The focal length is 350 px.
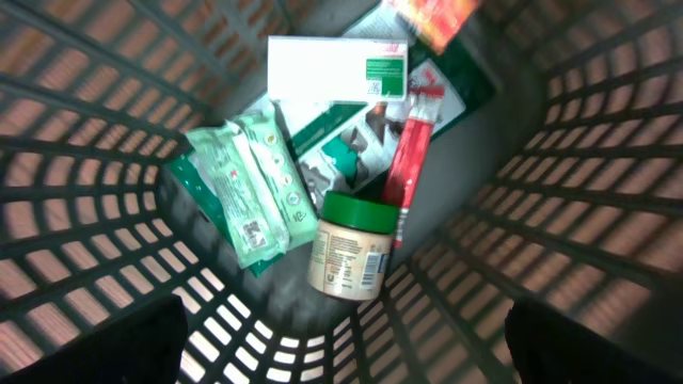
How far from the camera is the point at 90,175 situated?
0.253 meters

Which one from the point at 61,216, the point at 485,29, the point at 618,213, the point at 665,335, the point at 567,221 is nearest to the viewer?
the point at 665,335

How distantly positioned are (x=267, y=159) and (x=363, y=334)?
17.1cm

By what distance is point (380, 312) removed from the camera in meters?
0.291

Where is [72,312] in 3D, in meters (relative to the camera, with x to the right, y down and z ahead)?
(-0.158, 0.070, 0.199)

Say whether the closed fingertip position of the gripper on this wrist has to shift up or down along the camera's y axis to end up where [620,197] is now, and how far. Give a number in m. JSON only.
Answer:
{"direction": "up", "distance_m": 0.031}

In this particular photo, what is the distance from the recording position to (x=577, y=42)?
27.2 centimetres

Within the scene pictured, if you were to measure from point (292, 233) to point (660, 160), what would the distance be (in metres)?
0.265

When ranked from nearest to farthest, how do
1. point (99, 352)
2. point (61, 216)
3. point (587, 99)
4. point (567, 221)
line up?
point (99, 352), point (567, 221), point (61, 216), point (587, 99)

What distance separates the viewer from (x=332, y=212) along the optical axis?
0.934 feet

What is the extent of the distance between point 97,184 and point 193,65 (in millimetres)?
116

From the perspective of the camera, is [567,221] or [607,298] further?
[567,221]

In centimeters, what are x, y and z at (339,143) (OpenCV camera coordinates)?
(-0.4, -4.7, 33.0)

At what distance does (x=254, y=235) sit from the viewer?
318mm

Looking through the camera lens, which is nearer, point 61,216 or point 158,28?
point 158,28

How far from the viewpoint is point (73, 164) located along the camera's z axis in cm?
23.5

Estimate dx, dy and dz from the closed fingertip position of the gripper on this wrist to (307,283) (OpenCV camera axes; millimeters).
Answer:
(-35, 57, 252)

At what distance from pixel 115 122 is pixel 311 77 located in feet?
0.502

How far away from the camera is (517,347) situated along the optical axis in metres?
0.089

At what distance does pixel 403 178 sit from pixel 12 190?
0.922 feet

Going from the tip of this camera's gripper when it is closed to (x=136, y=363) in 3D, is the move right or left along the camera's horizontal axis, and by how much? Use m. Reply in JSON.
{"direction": "left", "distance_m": 0.046}

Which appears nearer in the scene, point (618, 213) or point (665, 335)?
point (665, 335)

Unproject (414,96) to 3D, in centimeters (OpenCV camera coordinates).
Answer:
(6.4, -8.8, 31.6)

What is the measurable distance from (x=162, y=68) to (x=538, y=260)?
0.880 ft

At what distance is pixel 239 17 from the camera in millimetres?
255

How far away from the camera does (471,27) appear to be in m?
0.332

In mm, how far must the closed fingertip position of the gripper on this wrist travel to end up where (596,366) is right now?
57
